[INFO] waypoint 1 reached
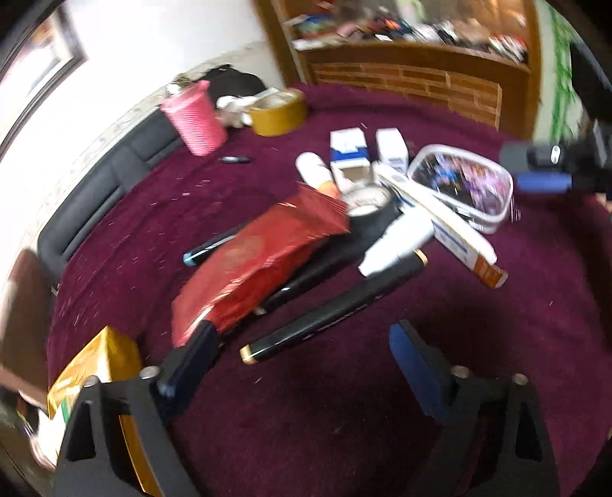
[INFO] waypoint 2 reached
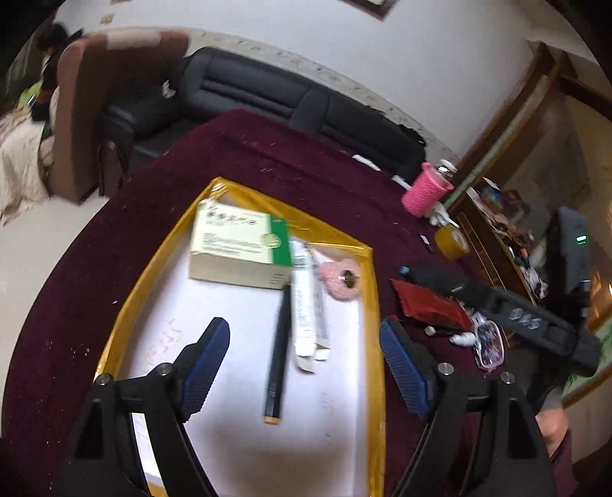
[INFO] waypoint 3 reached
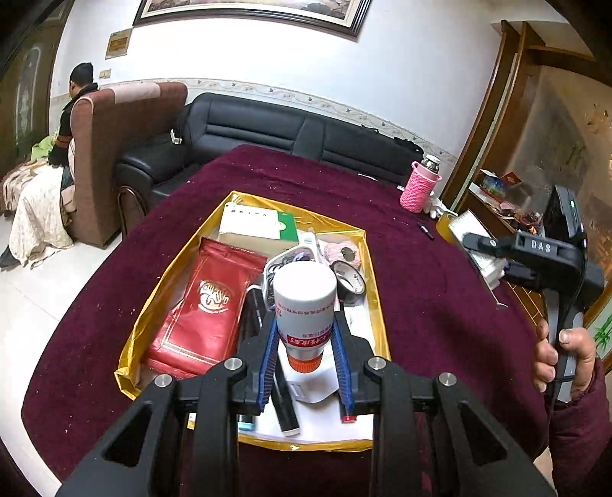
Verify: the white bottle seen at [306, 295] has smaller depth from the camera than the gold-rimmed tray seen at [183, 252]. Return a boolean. true
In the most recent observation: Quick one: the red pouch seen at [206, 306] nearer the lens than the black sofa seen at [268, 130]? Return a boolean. true
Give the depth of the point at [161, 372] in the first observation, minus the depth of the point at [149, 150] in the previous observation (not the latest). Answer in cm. -76.2
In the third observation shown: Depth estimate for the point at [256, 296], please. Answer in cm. 22.7
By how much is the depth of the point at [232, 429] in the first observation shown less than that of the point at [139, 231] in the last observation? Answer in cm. 14.4
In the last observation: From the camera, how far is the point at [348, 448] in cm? 13.6
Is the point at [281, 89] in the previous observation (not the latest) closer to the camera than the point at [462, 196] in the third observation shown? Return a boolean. true
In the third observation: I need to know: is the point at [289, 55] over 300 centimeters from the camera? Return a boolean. false
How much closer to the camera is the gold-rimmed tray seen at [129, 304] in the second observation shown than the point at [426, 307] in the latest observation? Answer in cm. 21.2
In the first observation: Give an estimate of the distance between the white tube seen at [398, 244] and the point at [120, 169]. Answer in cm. 144.2
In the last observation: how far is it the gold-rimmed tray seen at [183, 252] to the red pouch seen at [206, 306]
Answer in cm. 6.7
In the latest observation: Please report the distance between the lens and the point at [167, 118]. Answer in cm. 122.1
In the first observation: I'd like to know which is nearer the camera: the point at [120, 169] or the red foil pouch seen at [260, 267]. red foil pouch seen at [260, 267]
